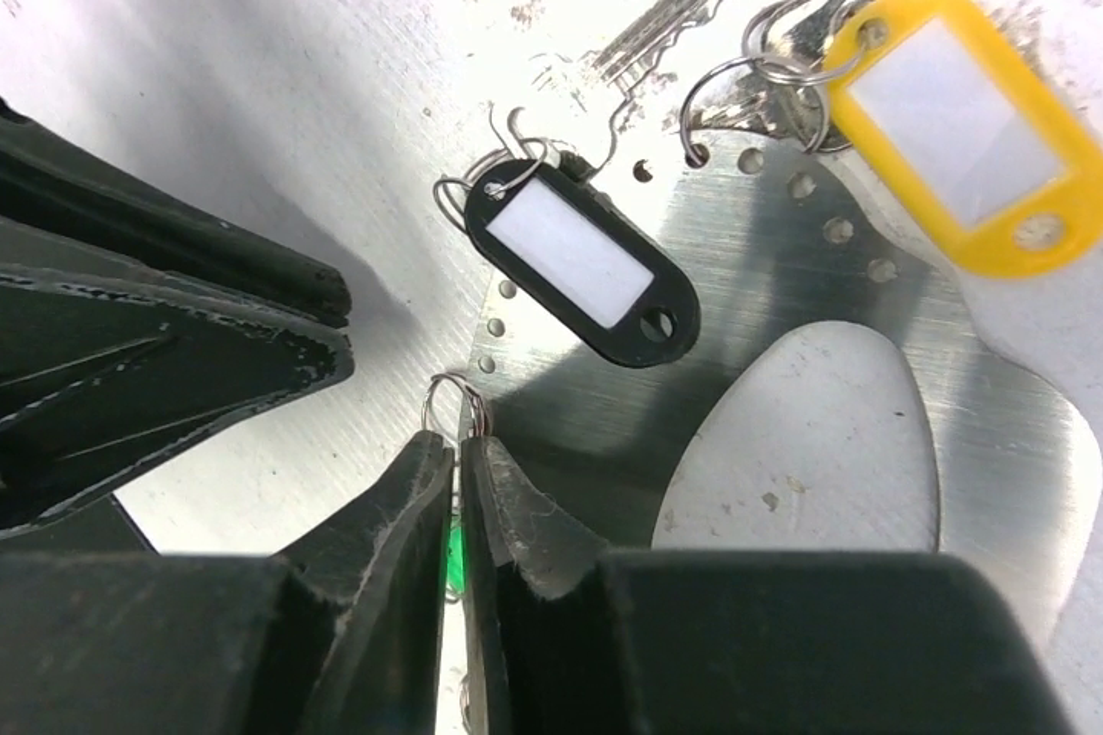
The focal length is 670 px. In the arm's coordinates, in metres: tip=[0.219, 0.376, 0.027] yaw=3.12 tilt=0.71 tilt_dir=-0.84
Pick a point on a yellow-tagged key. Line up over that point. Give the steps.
Yellow-tagged key: pixel (993, 164)
Where the gripper would land: (492, 416)
Offset right in the picture ≈ 0.086 m
Offset up in the picture ≈ 0.064 m
Picture right, in the arm's axes = (cos(yaw), sin(yaw)) = (cos(3.12), sin(3.12)) = (-1.000, 0.022)
Picture up, in the arm's axes = (-sin(yaw), cos(yaw)) = (-0.022, -1.000)
Move = offset right × picture right + offset up × picture up = 0.086 × (-1.000, 0.022) + 0.064 × (-0.022, -1.000) = (-0.087, -0.062) m
Target = tip + move = (0.219, 0.376) + (-0.087, -0.062) = (0.132, 0.314) m
Length of the move = √((-0.087)² + (-0.062)²) = 0.107 m
Lined up to begin with (within 0.02 m)? 0.107 ≥ 0.02, so no
